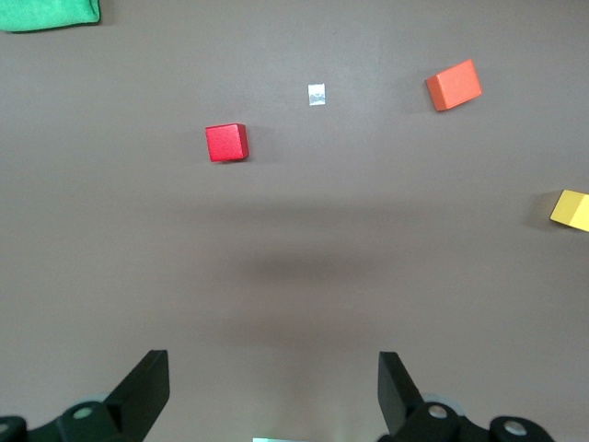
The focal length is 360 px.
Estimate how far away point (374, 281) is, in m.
0.605
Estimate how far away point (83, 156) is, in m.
0.576
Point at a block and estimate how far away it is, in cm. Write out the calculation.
Location: (453, 87)
Edge pixels: (446, 69), (461, 103)
Apparent span = sqrt((461 - 446)**2 + (103 - 69)**2) = 37 px
True span ~ 5.0 cm
Distance from the camera = focal length * true span / apparent span = 360 * 5.0 / 37 = 48.6 cm
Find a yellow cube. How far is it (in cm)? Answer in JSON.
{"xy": [571, 211], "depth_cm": 52.4}
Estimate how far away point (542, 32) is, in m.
0.492
